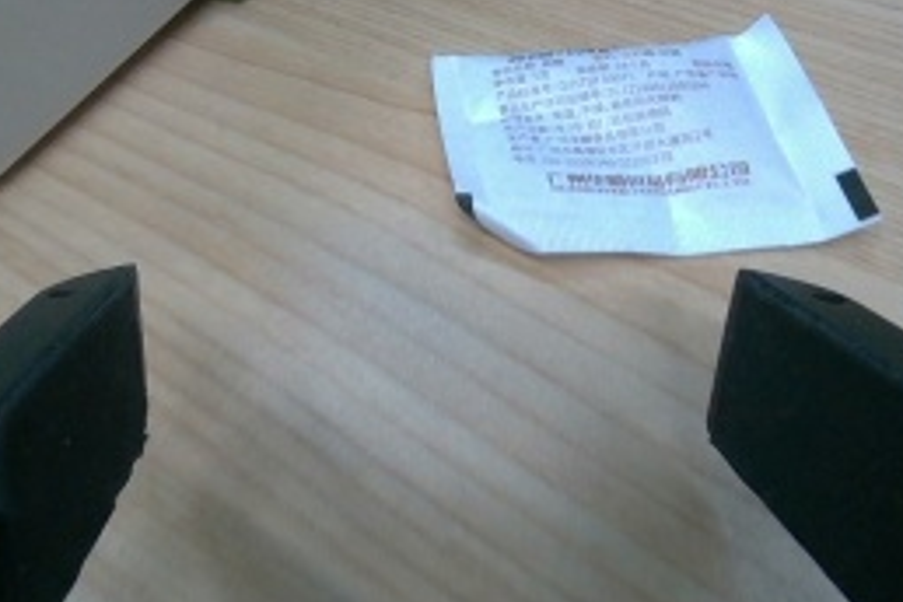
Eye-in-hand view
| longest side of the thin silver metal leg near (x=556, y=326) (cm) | No thin silver metal leg in this image |
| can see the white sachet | Yes |
